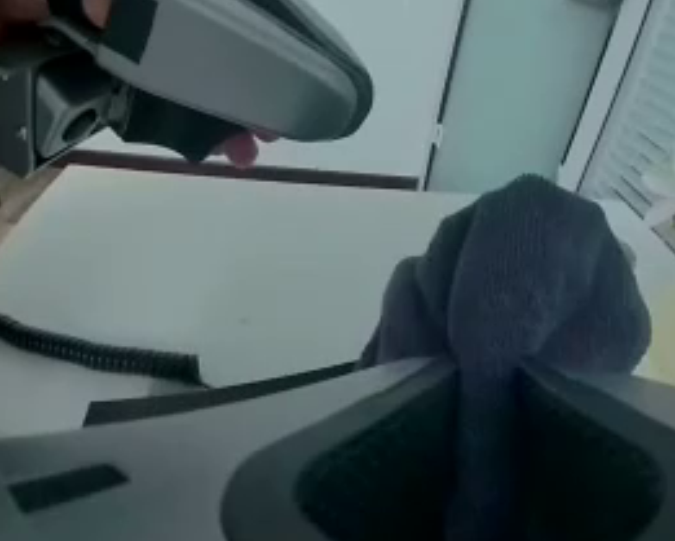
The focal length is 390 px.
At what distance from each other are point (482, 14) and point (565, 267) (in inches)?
46.08

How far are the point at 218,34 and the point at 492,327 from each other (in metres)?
0.107

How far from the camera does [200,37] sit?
9.1cm

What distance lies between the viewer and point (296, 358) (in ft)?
0.782

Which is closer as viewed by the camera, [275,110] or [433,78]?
[275,110]

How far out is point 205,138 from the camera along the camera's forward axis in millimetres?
157

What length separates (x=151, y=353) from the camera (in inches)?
8.78

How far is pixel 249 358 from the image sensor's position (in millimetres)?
237

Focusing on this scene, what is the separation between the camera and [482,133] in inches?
37.07

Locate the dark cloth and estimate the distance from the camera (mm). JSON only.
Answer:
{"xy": [523, 262], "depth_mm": 105}

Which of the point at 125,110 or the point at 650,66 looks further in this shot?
the point at 650,66

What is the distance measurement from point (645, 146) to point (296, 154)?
1.362m

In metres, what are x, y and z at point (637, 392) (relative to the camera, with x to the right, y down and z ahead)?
(0.064, 0.032, 0.072)

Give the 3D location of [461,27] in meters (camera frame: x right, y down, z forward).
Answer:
(0.381, -0.824, 1.117)

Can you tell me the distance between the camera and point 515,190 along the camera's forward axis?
0.358 feet

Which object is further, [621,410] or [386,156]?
[386,156]

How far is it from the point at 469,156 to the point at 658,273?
0.846m

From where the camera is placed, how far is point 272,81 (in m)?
0.100
